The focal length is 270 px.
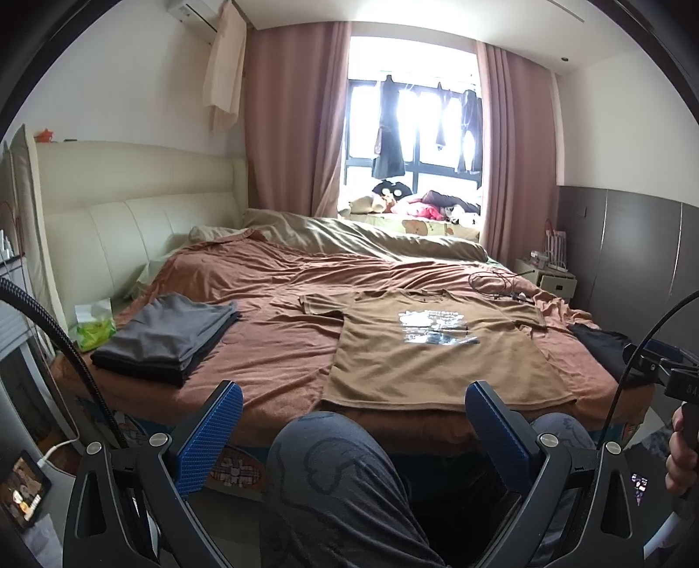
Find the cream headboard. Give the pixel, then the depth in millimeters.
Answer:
[131,227], 758 millimeters

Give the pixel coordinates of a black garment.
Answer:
(599, 345)

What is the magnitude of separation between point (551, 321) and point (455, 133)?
2.125 m

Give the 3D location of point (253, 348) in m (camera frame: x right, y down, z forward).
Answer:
(-0.220, 0.104, 0.578)

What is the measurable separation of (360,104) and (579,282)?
8.408 ft

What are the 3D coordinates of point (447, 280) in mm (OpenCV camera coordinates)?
(414, -98, 1096)

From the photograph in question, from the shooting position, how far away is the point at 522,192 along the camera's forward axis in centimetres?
167.4

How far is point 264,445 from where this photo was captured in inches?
15.11

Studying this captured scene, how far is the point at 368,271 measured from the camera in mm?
1136

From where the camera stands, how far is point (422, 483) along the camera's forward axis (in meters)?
0.418

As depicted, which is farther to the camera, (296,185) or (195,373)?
(296,185)

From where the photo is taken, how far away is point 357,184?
2545 mm

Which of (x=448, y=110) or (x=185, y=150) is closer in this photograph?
(x=185, y=150)

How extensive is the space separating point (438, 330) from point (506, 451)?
0.649m

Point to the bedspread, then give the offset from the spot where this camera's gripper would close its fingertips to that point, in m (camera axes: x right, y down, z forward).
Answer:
(280, 297), offset (-0.238, -0.053, 0.761)

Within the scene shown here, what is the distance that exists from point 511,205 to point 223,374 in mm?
2133

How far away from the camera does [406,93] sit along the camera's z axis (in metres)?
1.899

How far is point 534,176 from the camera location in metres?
1.608

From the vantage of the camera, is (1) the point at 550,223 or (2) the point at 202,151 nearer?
(2) the point at 202,151

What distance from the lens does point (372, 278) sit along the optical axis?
3.597 ft

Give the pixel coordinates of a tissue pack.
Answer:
[94, 323]

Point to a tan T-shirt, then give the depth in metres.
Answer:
[437,354], 0.574 metres
